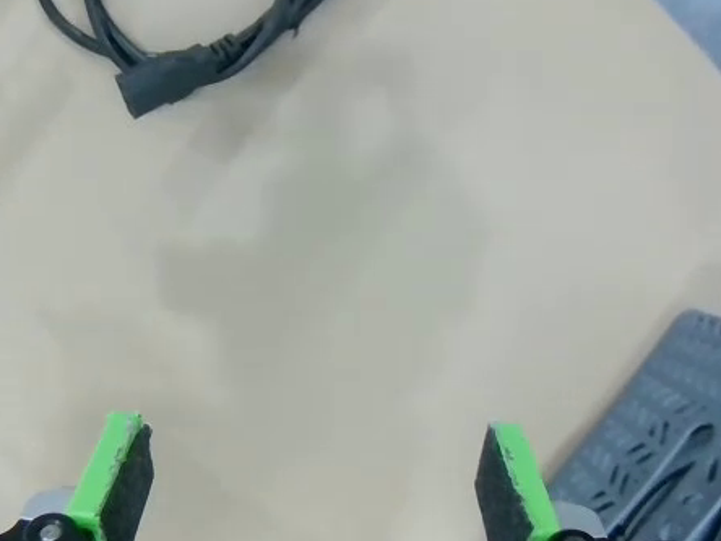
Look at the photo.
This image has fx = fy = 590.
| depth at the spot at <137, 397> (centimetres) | 30.4 |
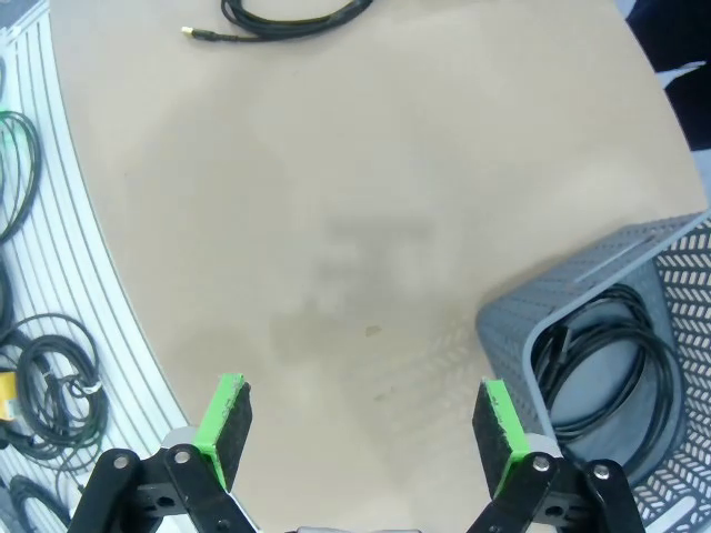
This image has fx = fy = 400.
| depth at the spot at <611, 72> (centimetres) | 31.8 |
